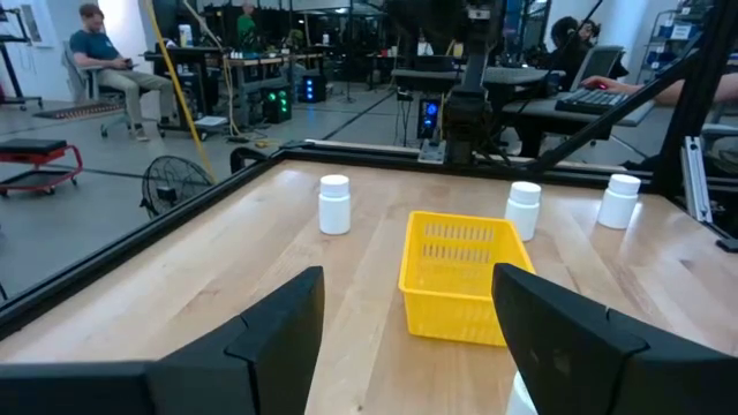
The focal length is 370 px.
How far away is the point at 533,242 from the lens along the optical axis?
0.496 metres

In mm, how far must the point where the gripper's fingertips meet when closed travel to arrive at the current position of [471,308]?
212

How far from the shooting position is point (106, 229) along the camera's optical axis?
2246 millimetres

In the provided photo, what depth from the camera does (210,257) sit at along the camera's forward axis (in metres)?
0.436

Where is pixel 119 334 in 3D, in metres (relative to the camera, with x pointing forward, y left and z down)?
(0.318, 0.218, 0.107)

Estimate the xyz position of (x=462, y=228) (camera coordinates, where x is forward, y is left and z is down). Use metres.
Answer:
(0.417, -0.102, 0.020)

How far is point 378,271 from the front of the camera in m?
0.421

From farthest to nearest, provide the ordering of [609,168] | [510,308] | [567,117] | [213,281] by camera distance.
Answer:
1. [567,117]
2. [609,168]
3. [213,281]
4. [510,308]

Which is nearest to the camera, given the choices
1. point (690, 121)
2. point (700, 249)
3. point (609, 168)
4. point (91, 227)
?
point (700, 249)

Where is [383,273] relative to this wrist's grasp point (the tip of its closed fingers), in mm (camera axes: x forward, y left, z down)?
(307, -3, 51)

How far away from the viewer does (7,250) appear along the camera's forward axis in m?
1.994

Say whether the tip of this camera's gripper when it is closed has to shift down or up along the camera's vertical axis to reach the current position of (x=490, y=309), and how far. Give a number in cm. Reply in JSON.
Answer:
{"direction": "down", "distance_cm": 6.0}

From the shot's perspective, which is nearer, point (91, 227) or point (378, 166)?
point (378, 166)

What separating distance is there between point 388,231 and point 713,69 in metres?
0.577

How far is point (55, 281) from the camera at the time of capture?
0.355m

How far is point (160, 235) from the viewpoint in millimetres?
473

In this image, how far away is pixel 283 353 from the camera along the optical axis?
0.071 meters

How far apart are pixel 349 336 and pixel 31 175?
3.678 meters

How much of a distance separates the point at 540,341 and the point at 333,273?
344 mm

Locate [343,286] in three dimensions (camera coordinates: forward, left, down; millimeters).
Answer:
(394, 30, 80)

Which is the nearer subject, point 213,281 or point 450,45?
point 213,281

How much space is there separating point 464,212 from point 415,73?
885 mm

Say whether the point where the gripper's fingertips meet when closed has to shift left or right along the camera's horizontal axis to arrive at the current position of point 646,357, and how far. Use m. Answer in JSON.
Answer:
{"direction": "right", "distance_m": 0.031}

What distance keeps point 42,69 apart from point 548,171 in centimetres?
540.7

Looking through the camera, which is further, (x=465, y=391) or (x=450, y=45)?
(x=450, y=45)

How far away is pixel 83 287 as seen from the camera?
14.69 inches

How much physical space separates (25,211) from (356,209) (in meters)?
2.954
